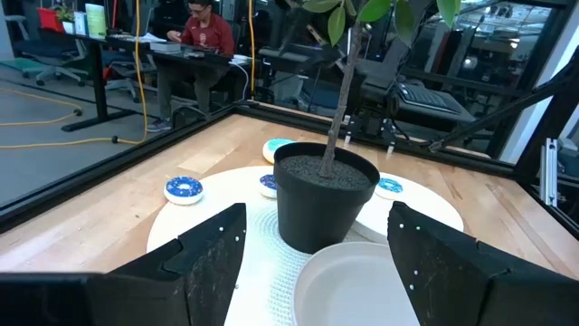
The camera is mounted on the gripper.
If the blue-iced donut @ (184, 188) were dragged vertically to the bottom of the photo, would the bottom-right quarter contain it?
no

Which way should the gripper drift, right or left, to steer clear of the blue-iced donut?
right

